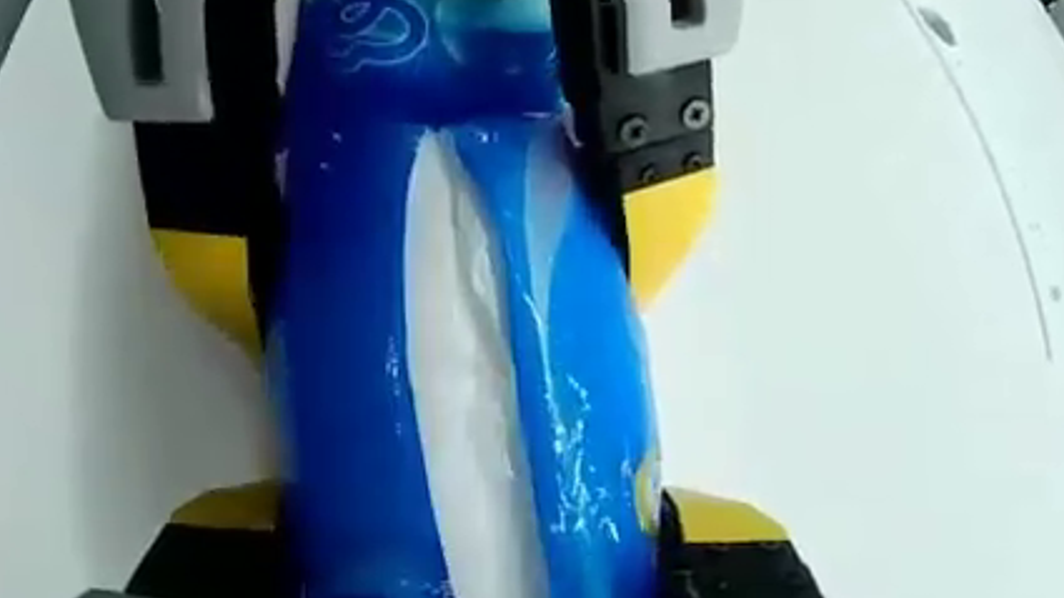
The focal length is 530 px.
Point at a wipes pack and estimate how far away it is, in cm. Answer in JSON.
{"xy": [454, 346], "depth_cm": 8.9}
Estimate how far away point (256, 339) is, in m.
0.11
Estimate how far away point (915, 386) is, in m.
0.16
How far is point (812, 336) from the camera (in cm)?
16.0
